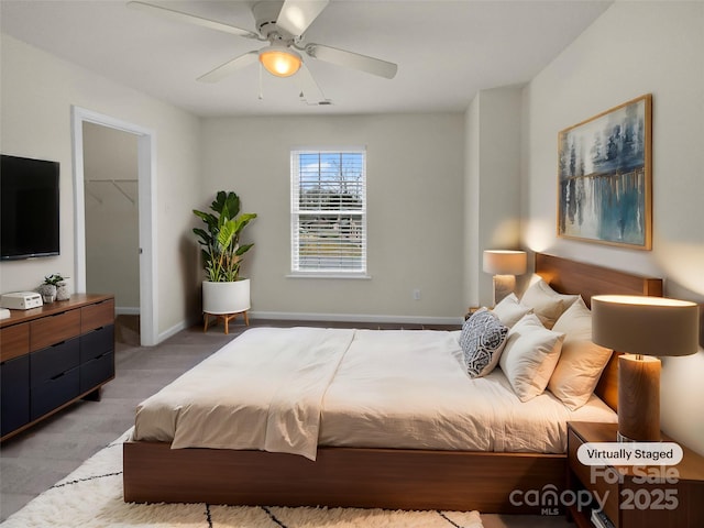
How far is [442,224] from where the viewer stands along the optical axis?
19.1 ft

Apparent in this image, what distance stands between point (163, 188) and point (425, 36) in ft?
10.7

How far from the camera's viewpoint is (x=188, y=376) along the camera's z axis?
257 centimetres

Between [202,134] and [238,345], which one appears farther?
[202,134]

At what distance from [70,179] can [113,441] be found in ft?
6.82

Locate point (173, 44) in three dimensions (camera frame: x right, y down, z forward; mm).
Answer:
(-1293, -1587, 3424)

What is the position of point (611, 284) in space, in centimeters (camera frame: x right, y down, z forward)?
(141, 11, 258)

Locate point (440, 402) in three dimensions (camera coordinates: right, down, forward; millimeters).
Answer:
(416, 649, 2227)

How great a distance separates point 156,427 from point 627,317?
6.80 ft

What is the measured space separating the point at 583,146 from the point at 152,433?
301 cm

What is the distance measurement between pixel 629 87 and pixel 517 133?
2083mm

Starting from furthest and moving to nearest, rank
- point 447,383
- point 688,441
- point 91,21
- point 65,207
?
point 65,207 → point 91,21 → point 447,383 → point 688,441

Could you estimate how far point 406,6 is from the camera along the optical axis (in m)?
2.82

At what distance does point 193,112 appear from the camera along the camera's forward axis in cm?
575

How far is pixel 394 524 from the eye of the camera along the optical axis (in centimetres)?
208

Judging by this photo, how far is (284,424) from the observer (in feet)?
7.08

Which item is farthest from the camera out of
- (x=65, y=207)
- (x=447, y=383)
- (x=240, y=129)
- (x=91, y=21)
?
(x=240, y=129)

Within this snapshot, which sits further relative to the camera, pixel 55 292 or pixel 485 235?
pixel 485 235

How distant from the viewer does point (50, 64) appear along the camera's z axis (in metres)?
3.54

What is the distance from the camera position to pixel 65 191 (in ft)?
12.0

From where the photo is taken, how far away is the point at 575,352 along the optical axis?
232cm

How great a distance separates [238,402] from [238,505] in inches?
18.8

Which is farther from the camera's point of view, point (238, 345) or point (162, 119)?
point (162, 119)
